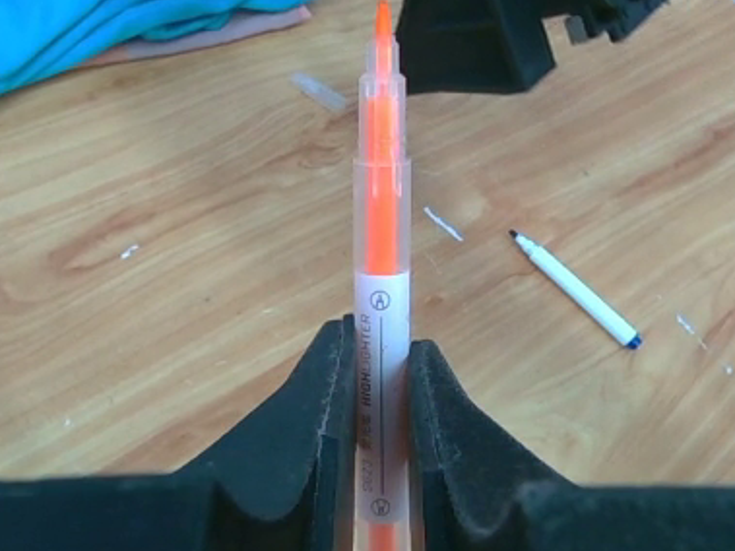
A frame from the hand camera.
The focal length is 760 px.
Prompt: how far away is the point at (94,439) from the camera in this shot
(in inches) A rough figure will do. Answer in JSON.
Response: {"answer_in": 12}

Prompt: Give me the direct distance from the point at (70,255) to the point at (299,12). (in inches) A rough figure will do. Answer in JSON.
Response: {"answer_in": 8}

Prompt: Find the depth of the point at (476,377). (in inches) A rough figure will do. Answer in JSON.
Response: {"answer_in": 14}

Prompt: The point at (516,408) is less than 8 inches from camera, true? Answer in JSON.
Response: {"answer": false}

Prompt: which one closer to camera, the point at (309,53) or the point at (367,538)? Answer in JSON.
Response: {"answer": "point at (367,538)"}

